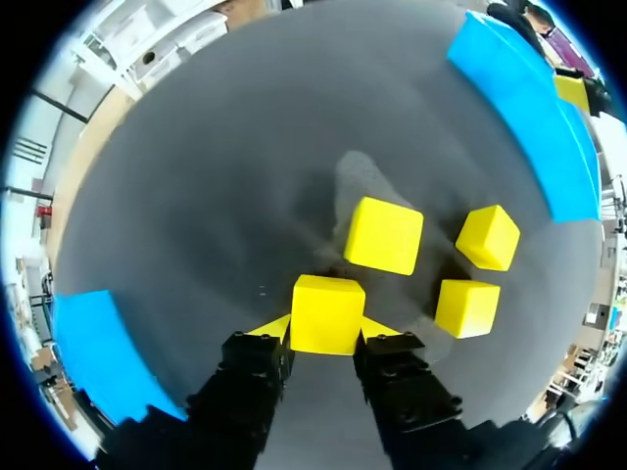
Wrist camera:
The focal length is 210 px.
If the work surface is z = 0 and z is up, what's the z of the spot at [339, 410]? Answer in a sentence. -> Its height is 0 mm.
